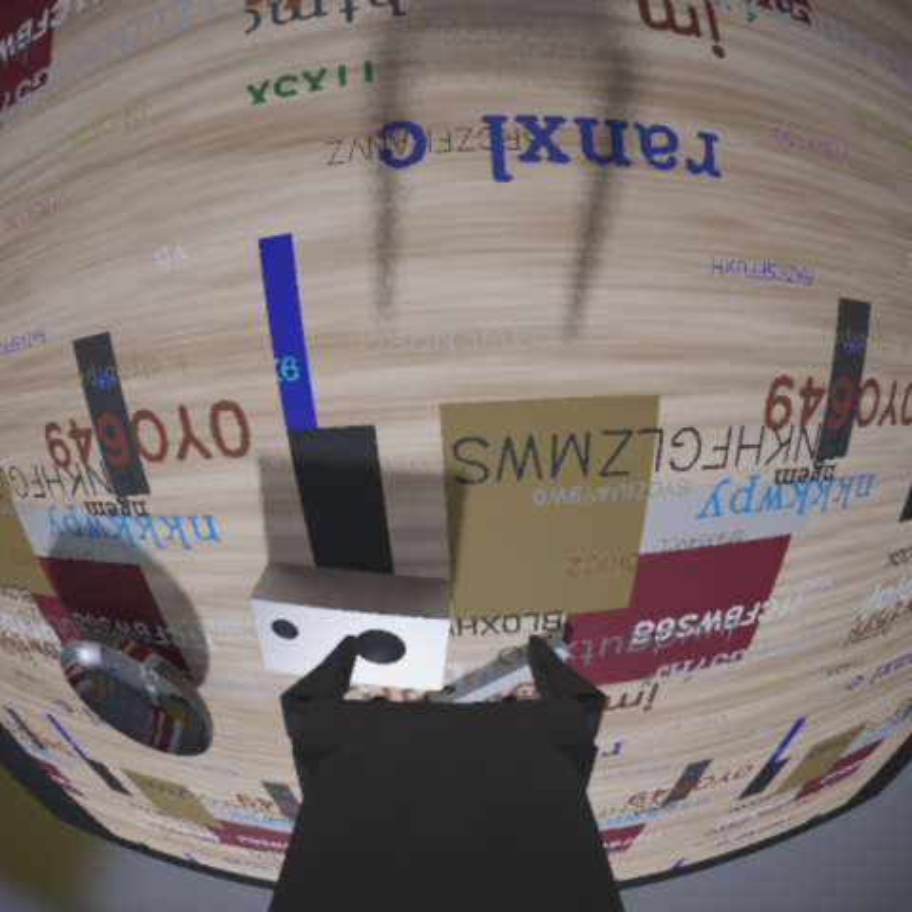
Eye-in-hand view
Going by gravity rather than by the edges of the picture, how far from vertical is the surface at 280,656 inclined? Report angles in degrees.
Approx. 90°.
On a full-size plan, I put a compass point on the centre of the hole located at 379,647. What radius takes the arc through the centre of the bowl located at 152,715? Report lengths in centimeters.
Approx. 19 centimeters.
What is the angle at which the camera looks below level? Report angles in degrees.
Approx. 66°.
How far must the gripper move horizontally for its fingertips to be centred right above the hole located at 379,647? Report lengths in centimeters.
Approx. 4 centimeters.
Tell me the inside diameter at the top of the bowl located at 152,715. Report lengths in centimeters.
Approx. 11 centimeters.
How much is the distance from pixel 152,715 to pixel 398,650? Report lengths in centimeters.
Approx. 22 centimeters.
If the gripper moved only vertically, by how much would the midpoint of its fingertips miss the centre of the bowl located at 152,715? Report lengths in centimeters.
Approx. 22 centimeters.
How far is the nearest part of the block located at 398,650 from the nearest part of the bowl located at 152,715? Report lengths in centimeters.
Approx. 7 centimeters.
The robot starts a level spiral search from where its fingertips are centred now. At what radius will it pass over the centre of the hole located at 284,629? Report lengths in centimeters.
Approx. 7 centimeters.
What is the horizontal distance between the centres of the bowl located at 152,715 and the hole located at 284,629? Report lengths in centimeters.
Approx. 15 centimeters.
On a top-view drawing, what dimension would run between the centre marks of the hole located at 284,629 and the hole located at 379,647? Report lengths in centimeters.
Approx. 4 centimeters.
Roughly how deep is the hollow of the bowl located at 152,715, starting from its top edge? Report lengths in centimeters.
Approx. 2 centimeters.
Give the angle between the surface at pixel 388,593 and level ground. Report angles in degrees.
Approx. 90°.
